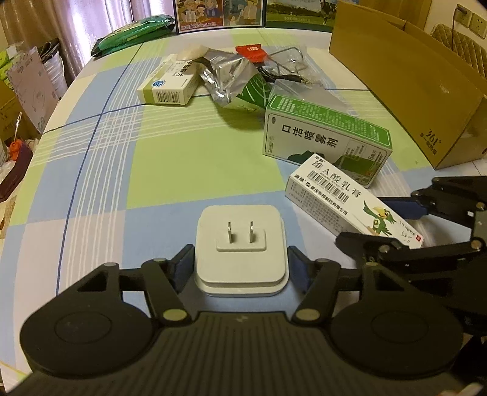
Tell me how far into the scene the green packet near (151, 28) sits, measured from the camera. 16.0in.
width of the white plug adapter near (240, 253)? 2.2in.
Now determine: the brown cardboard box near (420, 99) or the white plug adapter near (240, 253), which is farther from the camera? The brown cardboard box.
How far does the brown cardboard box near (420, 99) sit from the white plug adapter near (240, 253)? 11.8in.
